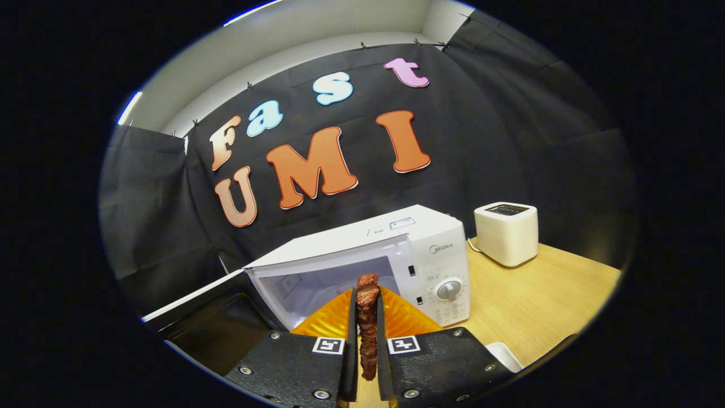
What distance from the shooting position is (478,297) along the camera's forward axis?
319 millimetres

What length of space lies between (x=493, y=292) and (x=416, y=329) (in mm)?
405

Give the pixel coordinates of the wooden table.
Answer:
[538,301]

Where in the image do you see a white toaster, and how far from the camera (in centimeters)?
[506, 232], 35.4 centimeters

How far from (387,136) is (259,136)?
607 millimetres

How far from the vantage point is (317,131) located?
0.69 metres

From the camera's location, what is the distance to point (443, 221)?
0.26 meters

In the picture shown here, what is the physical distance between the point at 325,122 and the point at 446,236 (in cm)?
70.9

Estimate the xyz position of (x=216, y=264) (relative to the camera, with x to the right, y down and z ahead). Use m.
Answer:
(-0.816, 0.350, 0.696)

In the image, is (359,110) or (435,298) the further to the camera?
(359,110)

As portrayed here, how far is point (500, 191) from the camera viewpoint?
656mm

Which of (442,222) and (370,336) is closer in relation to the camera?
(370,336)

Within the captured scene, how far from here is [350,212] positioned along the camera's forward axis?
2.364 ft

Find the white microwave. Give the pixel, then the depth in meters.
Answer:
(419, 238), 0.238 meters

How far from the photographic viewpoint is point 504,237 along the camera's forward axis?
36.0cm

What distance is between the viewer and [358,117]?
0.68 meters

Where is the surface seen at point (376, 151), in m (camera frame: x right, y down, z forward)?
(0.052, -0.261, 0.690)

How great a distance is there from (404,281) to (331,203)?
1.690ft

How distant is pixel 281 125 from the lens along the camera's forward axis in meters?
0.69

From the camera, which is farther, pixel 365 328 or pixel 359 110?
pixel 359 110
